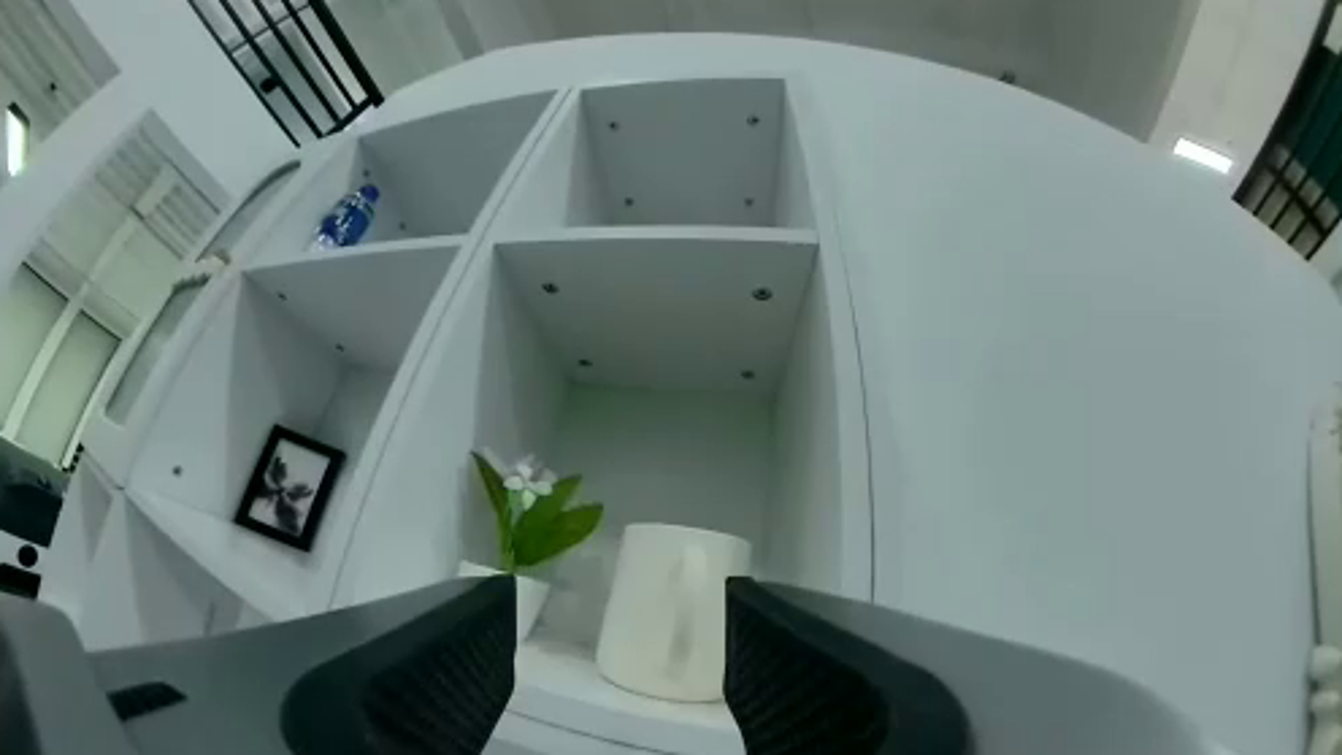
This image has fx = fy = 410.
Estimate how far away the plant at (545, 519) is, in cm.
28.7
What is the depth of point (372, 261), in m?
0.377
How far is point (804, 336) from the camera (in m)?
0.302
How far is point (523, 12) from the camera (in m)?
3.006
